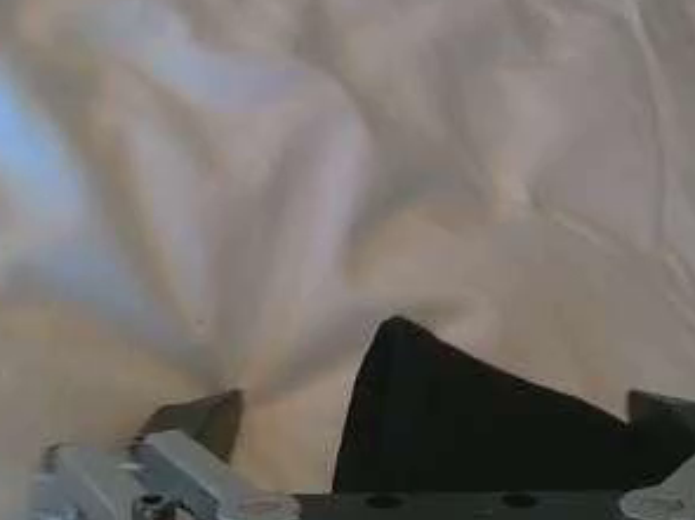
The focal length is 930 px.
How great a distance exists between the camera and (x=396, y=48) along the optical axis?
0.371 meters

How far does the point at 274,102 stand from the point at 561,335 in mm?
107

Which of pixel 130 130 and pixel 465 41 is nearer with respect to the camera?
pixel 130 130

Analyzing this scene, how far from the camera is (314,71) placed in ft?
0.975

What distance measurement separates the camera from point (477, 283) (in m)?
0.262

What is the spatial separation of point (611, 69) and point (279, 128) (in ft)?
0.860

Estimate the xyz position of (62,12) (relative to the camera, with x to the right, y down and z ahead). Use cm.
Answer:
(-8.3, -7.3, 27.1)

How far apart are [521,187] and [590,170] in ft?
0.165

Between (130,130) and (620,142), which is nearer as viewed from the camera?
(130,130)

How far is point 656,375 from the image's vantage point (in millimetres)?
276

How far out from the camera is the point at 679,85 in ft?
1.663

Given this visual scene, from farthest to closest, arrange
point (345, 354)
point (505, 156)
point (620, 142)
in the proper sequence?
point (620, 142) > point (505, 156) > point (345, 354)

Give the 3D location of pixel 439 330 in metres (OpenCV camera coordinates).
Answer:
(0.024, 0.018, 0.237)

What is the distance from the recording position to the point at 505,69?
0.407 meters

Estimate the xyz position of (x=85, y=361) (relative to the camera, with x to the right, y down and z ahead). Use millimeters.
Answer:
(-50, 19, 182)

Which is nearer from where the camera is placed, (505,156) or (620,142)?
(505,156)

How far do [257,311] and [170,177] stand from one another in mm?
43

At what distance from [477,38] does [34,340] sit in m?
0.288

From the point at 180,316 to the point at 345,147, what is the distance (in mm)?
92

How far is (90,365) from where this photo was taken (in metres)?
0.182

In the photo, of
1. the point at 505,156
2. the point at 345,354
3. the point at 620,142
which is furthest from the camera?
the point at 620,142

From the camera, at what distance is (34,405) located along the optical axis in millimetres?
169

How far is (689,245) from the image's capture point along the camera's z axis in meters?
0.372
